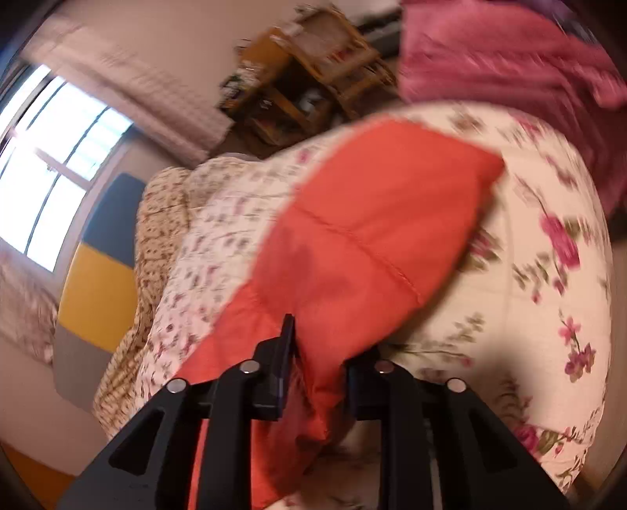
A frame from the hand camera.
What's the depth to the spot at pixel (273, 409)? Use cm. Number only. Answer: 6.2
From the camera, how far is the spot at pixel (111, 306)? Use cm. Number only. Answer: 73.2
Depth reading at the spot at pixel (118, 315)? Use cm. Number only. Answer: 74.4
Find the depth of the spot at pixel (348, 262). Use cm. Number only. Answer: 10.2
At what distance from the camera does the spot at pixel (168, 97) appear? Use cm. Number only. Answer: 84.2
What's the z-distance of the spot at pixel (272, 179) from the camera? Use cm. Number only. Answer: 32.4
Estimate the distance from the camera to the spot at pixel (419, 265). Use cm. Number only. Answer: 9.5
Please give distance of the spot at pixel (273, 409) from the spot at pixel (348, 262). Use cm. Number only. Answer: 6.5
